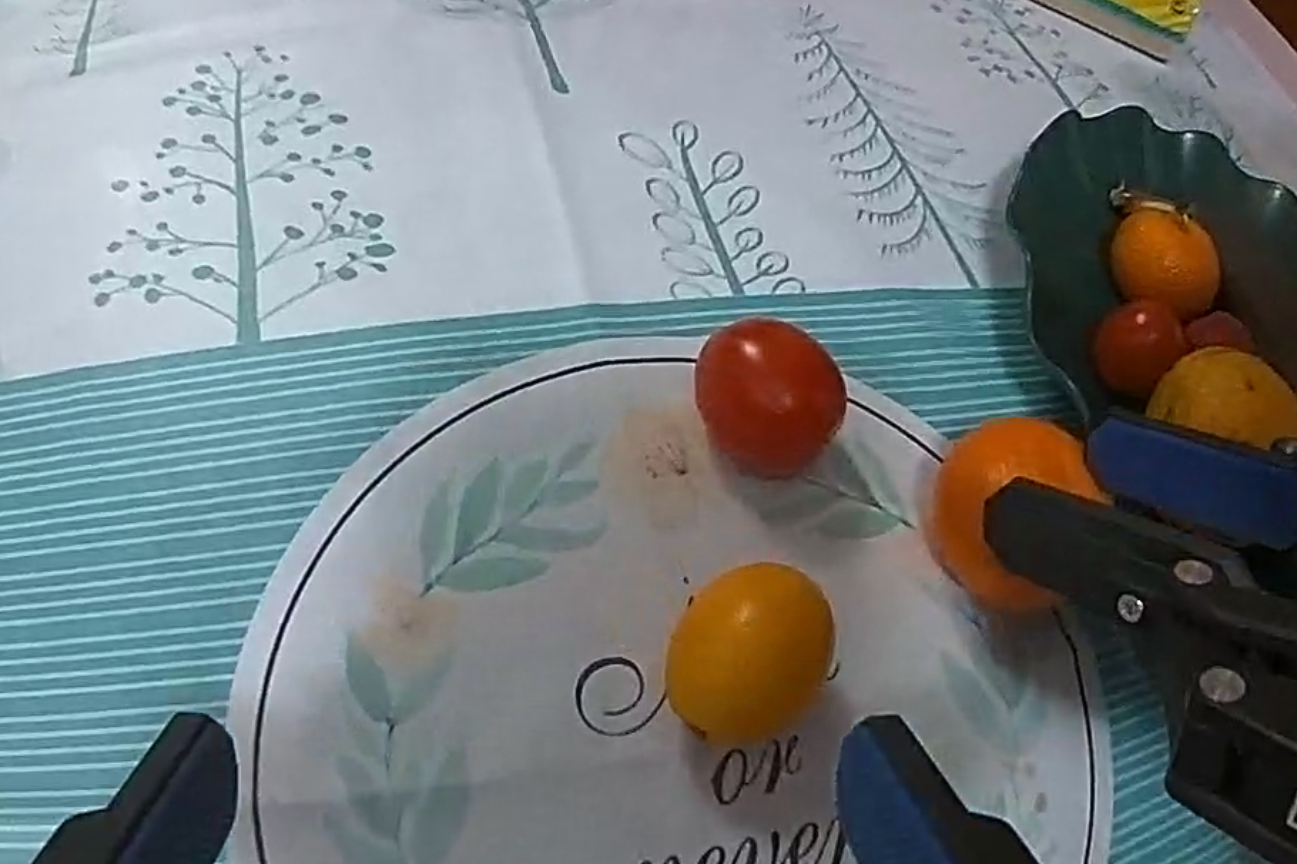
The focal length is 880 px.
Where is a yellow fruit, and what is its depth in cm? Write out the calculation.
Location: (748, 650)
Edge pixels: (679, 716), (817, 586)
Span in the image = √((817 - 679)² + (716 - 586)²) = 190 px
Physical span ≈ 3.6 cm
Depth = focal length · physical span / span in the image = 880 · 3.6 / 190 = 16.7 cm
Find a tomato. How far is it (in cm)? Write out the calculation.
Location: (773, 394)
Edge pixels: (734, 322), (806, 466)
Span in the image = √((806 - 734)² + (466 - 322)²) = 161 px
Physical span ≈ 3.5 cm
Depth = focal length · physical span / span in the image = 880 · 3.5 / 161 = 19.1 cm
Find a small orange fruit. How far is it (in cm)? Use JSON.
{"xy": [1160, 251], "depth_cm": 20.9}
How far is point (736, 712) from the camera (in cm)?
15.3
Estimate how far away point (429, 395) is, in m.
0.202
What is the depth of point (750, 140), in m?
0.252
